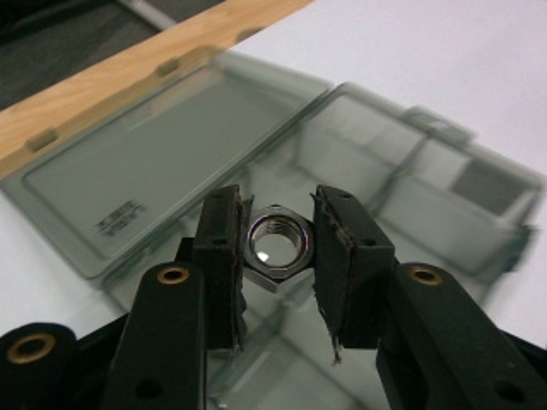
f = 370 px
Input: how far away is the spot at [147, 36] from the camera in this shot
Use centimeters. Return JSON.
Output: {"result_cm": 151.8}
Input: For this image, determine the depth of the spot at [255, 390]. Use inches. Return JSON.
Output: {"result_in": 6.8}
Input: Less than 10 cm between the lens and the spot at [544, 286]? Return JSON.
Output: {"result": false}
